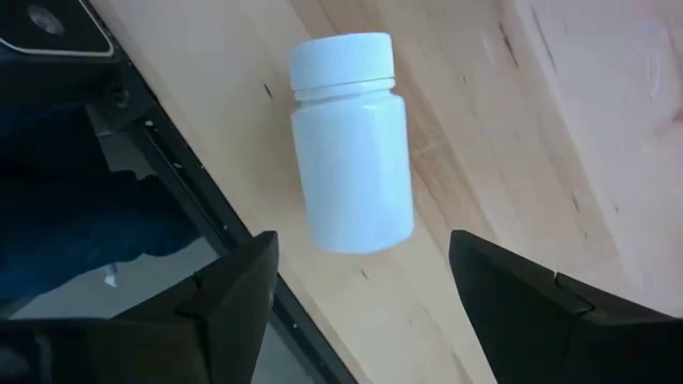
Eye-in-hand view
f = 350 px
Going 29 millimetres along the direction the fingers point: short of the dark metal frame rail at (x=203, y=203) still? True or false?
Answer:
true
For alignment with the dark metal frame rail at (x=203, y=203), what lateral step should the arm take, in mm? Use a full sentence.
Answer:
Centering the tool tip on the dark metal frame rail at (x=203, y=203) calls for a sideways translation of 71 millimetres left.
